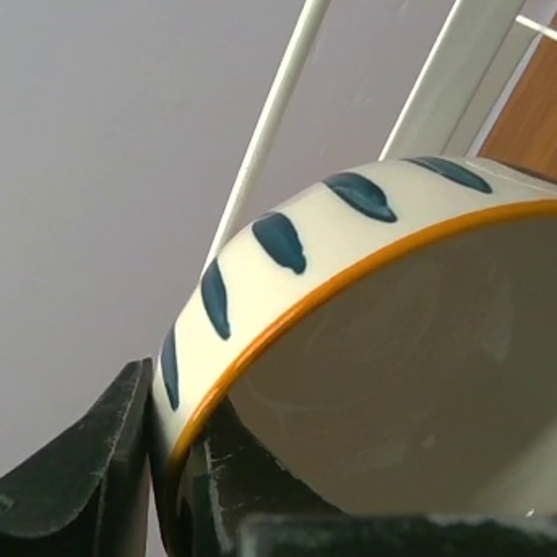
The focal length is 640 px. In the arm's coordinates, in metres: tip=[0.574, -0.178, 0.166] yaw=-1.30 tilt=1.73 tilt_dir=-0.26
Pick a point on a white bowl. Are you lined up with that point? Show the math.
White bowl: pixel (447, 335)
Spot straight below the gripper: (290, 413)
Gap right in the picture ≈ 0.028 m
Gap up in the picture ≈ 0.007 m
Picture right, in the arm's axes = (cos(yaw), sin(yaw)) = (cos(-1.30), sin(-1.30)) = (0.267, -0.964)
Picture up, in the arm's axes = (-sin(yaw), cos(yaw)) = (0.964, 0.267)
Move = gap right × picture right + gap up × picture up = 0.028 × (0.267, -0.964) + 0.007 × (0.964, 0.267) = (0.014, -0.025) m
New position = tip + move = (0.574, -0.178) + (0.014, -0.025) = (0.588, -0.203) m
Distance to move = √(0.014² + (-0.025)²) = 0.029 m
Lined up (within 0.02 m)? 0.029 ≥ 0.02, so no
